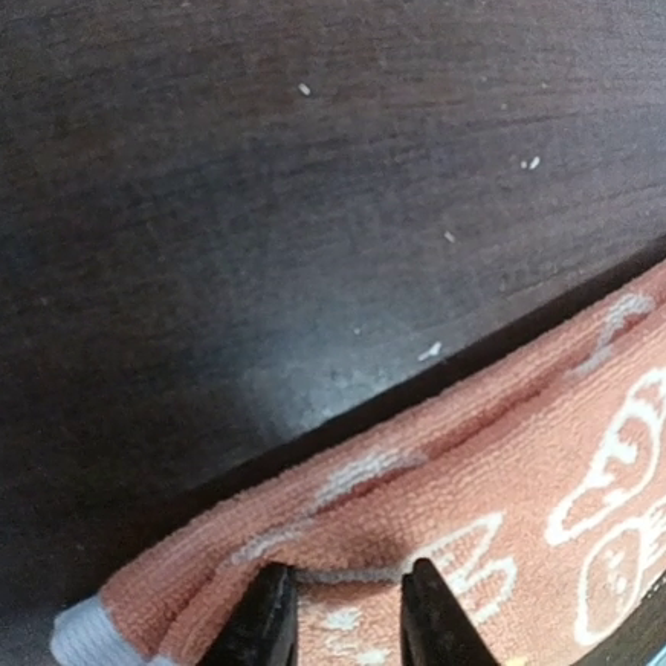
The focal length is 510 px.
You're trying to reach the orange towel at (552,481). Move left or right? Right, that's it.
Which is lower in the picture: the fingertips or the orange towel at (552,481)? In the picture, the fingertips appear lower than the orange towel at (552,481).
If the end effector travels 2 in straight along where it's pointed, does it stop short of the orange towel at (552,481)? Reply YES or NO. NO
